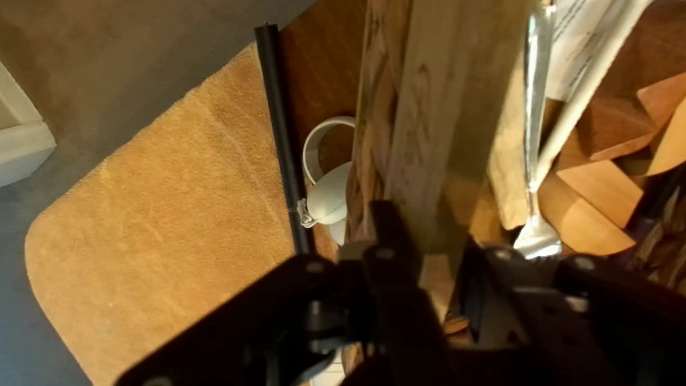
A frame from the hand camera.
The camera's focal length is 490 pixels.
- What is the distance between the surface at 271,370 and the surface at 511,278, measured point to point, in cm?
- 6 centimetres or so.
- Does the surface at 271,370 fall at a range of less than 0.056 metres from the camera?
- no
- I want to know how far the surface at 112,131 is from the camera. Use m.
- Looks like 1.70 metres.
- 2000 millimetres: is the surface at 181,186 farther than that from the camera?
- no
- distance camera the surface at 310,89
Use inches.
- It's about 21 inches away.
